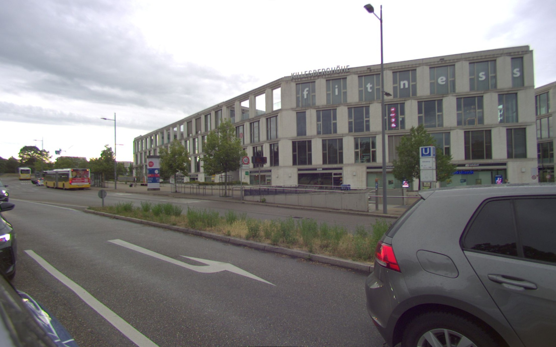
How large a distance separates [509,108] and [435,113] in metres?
9.39

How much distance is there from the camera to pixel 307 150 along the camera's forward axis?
40029 millimetres

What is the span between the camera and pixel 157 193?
3074 cm

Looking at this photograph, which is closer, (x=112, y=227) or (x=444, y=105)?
(x=112, y=227)

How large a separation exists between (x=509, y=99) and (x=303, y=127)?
2590 centimetres

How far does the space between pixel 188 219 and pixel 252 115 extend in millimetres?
37836

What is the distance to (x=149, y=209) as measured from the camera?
1238cm

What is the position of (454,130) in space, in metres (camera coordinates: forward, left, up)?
(34.34, -21.51, 4.85)

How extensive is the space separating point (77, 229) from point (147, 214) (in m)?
2.72

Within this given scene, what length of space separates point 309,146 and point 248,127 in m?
11.2

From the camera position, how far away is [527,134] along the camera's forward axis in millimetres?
32273

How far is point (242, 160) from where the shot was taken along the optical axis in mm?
21321

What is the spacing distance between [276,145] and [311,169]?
623 centimetres

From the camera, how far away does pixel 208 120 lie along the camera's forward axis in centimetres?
5953

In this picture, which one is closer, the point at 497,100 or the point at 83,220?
the point at 83,220

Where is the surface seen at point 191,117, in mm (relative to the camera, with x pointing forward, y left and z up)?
(63639, 18143, 11714)

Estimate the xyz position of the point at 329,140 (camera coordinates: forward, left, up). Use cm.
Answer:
(3931, -763, 423)

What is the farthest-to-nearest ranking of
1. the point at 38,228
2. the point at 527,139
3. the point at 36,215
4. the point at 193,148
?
the point at 193,148 → the point at 527,139 → the point at 36,215 → the point at 38,228

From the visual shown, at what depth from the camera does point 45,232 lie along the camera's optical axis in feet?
26.6

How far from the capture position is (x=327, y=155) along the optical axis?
39185mm

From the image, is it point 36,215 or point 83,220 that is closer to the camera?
point 83,220

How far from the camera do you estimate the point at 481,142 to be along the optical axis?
1472 inches

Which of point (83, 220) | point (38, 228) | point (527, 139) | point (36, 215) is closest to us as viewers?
point (38, 228)
